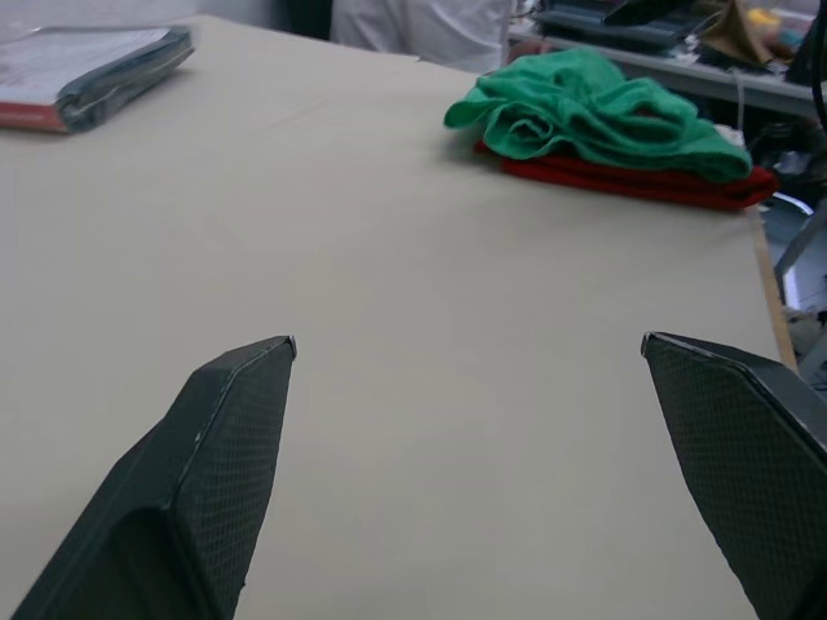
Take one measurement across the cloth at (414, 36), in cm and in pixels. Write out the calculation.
True size ≈ 34.1 cm
Edges: (331, 36), (507, 36)
Size in pixels = 507 - 331 = 176 px
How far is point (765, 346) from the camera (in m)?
0.268
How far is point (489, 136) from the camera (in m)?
0.402
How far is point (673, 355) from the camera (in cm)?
9.0
